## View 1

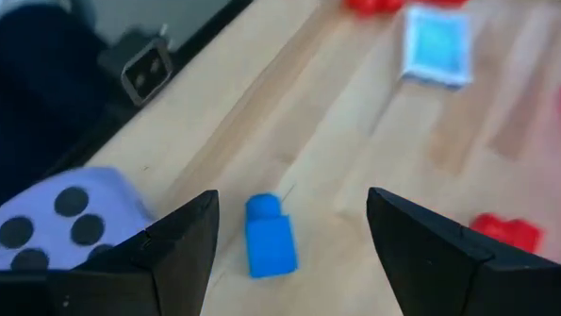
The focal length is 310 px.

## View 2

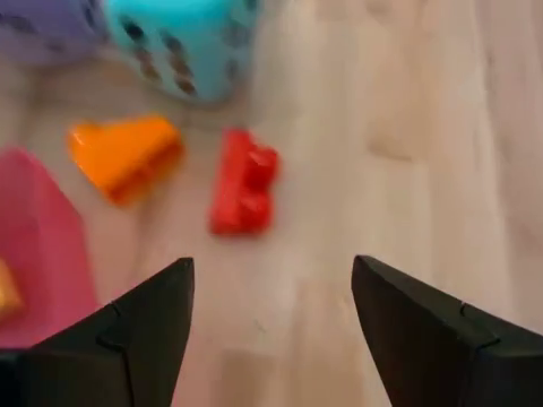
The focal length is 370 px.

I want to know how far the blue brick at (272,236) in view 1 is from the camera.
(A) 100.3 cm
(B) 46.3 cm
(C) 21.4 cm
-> (C) 21.4 cm
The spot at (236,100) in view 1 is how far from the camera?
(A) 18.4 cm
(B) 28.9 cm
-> (B) 28.9 cm
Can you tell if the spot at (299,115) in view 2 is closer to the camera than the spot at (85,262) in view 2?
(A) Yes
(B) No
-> (B) No
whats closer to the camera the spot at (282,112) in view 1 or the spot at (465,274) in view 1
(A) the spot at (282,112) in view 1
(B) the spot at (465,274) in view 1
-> (B) the spot at (465,274) in view 1
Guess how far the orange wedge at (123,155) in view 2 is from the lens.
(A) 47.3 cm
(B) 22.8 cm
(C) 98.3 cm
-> (B) 22.8 cm
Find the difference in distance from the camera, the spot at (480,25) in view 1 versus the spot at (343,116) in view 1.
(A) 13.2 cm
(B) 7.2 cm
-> (B) 7.2 cm
